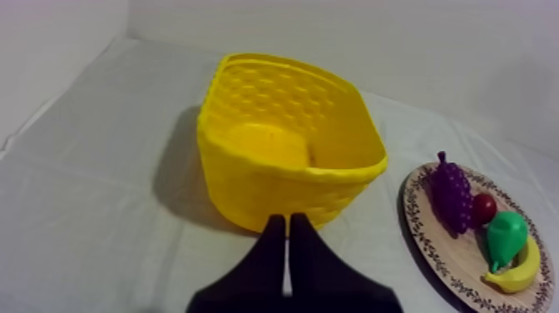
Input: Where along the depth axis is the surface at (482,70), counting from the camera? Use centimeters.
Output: 65.3
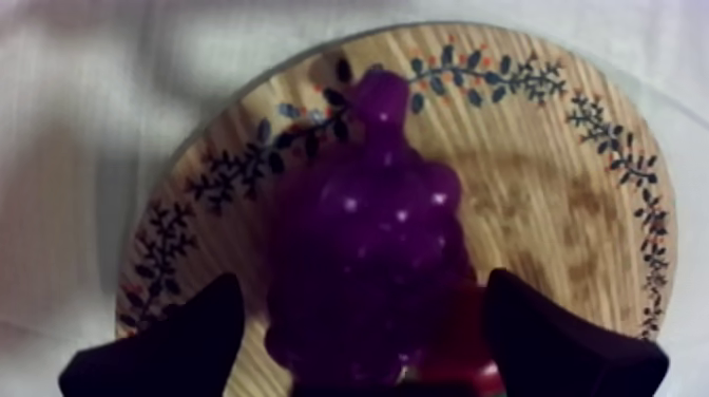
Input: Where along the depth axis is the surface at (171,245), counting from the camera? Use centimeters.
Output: 14.3
